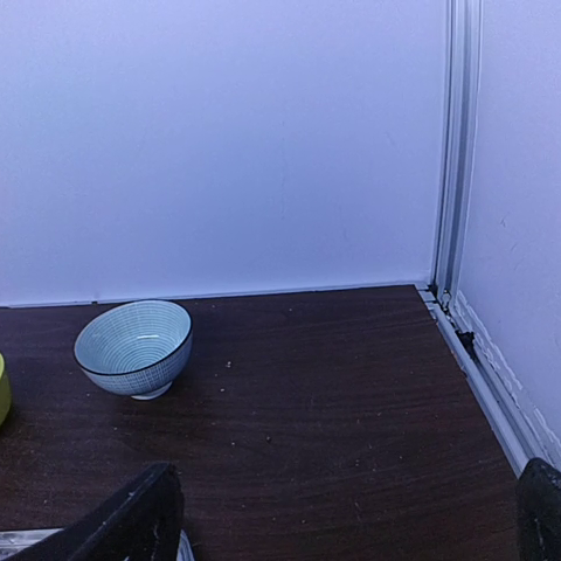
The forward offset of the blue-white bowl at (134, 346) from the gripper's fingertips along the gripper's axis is 227 millimeters.
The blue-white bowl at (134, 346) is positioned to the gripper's left.
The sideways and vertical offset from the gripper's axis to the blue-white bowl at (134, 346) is 202 millimeters left and 112 millimeters down.
